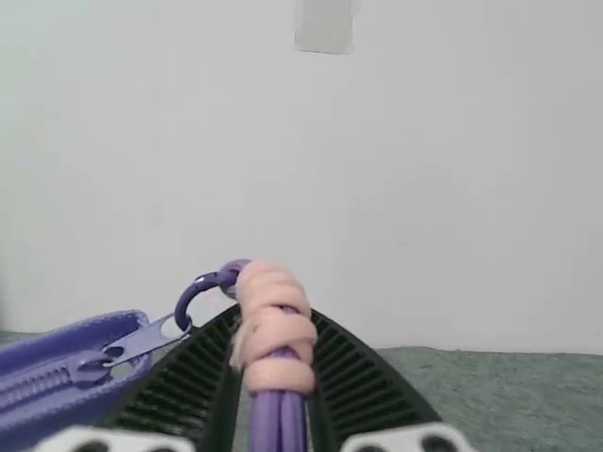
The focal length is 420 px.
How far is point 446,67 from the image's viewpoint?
44.5 cm

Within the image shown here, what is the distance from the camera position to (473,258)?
48.7 cm

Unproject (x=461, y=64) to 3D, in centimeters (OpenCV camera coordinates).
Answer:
(15.7, -16.9, 44.5)

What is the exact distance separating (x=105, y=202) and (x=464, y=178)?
0.397 metres

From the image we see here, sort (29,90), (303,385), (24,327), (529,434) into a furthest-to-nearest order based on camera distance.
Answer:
(24,327)
(29,90)
(529,434)
(303,385)

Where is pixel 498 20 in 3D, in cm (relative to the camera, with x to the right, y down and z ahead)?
(19.3, -21.2, 43.8)

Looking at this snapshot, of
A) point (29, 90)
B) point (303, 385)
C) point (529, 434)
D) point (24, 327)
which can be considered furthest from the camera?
point (24, 327)

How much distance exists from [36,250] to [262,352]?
1.613ft

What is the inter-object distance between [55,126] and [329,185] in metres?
0.300

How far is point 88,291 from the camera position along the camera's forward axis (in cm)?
49.5

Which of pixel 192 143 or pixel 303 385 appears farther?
pixel 192 143

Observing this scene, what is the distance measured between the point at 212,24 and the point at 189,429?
0.439 metres

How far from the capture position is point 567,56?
44.3cm

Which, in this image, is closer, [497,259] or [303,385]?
[303,385]

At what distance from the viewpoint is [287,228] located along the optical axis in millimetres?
476

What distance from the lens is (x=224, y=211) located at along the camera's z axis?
473 millimetres

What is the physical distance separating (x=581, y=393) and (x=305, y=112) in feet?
1.293

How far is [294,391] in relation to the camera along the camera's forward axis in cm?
9.2

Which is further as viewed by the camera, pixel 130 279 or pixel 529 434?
pixel 130 279

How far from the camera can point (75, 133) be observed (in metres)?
0.457

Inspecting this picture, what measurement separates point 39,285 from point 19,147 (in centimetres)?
15.8

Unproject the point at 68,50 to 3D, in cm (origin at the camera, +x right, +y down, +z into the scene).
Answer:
(-25.2, -18.3, 44.2)

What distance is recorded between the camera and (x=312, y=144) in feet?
1.500
